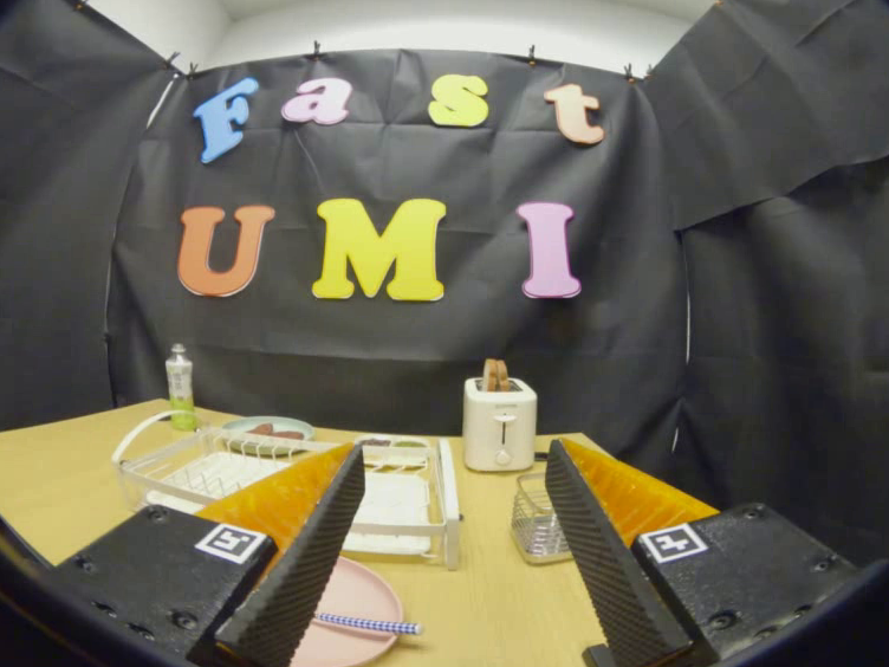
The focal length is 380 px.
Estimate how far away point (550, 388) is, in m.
0.984
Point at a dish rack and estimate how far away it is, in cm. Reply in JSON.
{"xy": [199, 468], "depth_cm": 45.1}
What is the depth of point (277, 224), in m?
0.960
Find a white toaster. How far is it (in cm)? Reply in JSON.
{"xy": [499, 427], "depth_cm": 60.5}
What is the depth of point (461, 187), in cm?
104.4
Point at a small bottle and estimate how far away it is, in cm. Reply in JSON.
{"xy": [179, 368], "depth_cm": 62.9}
